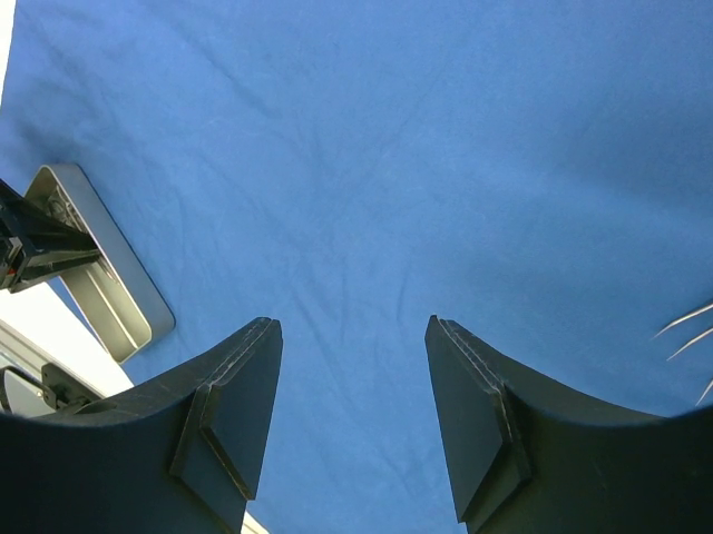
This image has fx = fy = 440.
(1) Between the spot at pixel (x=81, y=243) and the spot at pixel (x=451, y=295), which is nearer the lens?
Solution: The spot at pixel (x=451, y=295) is nearer.
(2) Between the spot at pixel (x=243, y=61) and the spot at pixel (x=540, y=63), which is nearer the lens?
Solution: The spot at pixel (x=540, y=63) is nearer.
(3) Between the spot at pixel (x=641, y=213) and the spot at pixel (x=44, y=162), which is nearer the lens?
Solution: The spot at pixel (x=641, y=213) is nearer.
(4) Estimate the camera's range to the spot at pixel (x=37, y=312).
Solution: The spot at pixel (x=37, y=312) sits about 563 millimetres away.
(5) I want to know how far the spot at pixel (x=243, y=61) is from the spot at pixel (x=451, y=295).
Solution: Best guess: 228 millimetres.
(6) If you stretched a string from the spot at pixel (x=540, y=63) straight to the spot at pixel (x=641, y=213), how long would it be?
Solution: Straight line: 99 millimetres.
